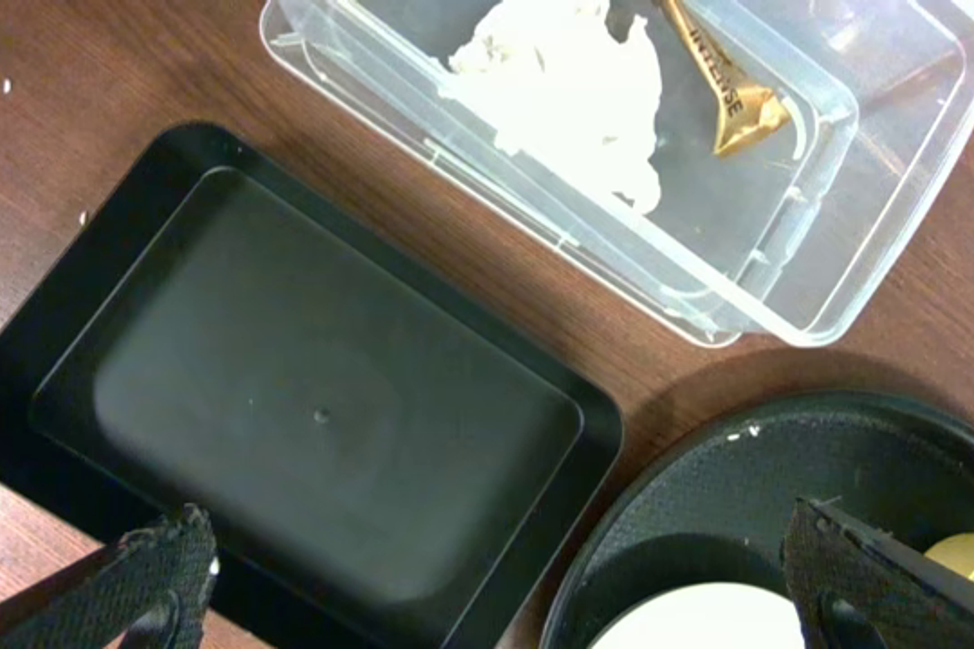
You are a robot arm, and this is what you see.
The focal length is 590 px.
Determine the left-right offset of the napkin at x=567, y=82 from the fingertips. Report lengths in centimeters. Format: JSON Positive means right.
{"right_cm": 3.3}
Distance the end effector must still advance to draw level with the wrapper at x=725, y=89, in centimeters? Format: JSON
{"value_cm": 28.3}
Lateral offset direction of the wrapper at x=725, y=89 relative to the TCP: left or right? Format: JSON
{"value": "right"}
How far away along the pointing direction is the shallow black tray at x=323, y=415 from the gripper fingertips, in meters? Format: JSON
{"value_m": 0.189}
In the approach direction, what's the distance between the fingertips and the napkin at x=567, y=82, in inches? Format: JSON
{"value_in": 10.6}
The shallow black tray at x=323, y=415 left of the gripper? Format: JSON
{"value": true}
